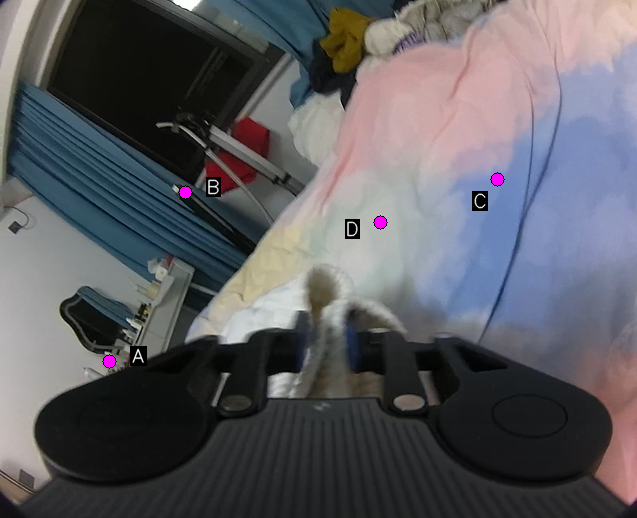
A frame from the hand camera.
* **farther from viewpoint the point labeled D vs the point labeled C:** point labeled D
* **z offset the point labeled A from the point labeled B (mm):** 267
